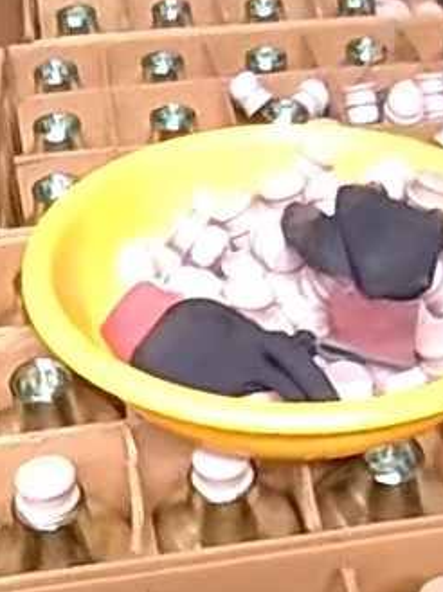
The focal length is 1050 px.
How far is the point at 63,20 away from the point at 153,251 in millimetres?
541

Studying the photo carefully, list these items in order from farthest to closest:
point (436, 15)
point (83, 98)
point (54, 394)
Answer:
point (436, 15) > point (83, 98) > point (54, 394)

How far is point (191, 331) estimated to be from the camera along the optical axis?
2.249 feet

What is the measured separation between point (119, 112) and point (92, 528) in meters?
0.507

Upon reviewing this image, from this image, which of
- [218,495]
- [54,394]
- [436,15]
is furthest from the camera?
[436,15]

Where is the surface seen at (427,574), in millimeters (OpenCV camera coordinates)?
(134, 181, 673)

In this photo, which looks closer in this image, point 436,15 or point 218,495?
point 218,495

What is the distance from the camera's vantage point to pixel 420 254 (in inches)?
27.06

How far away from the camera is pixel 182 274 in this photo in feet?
2.640

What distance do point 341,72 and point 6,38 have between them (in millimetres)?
385

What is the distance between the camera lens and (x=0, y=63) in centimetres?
118.3

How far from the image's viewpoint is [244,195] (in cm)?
81.3

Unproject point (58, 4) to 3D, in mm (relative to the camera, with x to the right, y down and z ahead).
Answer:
(-194, -350, 1270)

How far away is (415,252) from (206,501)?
21.9 centimetres

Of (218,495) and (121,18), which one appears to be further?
(121,18)

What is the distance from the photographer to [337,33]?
3.946 feet

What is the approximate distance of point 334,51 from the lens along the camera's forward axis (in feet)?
3.871

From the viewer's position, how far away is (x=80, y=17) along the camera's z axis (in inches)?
49.10

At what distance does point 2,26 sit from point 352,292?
0.673m

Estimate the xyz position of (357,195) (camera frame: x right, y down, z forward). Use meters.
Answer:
(0.098, -0.072, 0.744)

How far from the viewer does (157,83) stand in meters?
1.118

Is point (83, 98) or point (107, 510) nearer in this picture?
point (107, 510)

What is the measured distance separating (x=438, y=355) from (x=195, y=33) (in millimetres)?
630
